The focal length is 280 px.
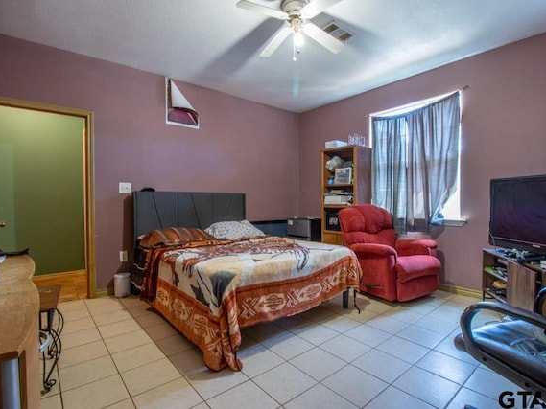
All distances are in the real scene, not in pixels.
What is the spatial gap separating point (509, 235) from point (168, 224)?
364 centimetres

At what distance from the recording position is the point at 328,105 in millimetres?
4685

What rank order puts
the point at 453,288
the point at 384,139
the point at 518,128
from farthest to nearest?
the point at 384,139
the point at 453,288
the point at 518,128

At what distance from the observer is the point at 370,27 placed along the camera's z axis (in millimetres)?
2576

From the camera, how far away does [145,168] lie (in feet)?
11.8

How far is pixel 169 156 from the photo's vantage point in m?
3.76

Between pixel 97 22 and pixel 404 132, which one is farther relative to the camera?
pixel 404 132

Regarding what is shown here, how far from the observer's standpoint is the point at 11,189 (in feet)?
13.0

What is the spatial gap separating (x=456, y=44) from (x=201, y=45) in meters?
2.62

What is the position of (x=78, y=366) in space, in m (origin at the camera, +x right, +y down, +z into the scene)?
(-1.29, 1.08, 1.94)

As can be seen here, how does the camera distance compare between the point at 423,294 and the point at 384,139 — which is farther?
the point at 384,139

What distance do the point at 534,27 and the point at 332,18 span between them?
1889 millimetres

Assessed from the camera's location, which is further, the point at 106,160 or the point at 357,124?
the point at 357,124

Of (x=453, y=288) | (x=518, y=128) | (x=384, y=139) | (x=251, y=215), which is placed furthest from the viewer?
(x=251, y=215)

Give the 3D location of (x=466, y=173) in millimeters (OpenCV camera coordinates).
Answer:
(2203, -349, 3097)

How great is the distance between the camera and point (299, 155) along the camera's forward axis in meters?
5.22

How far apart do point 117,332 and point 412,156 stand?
3674 millimetres

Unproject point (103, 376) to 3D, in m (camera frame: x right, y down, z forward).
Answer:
(-1.06, 1.08, 1.82)

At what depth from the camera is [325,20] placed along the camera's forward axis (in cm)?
251

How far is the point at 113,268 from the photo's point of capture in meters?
3.42

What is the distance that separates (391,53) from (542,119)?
1.60 m

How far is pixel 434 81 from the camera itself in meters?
3.35

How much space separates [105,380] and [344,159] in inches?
145
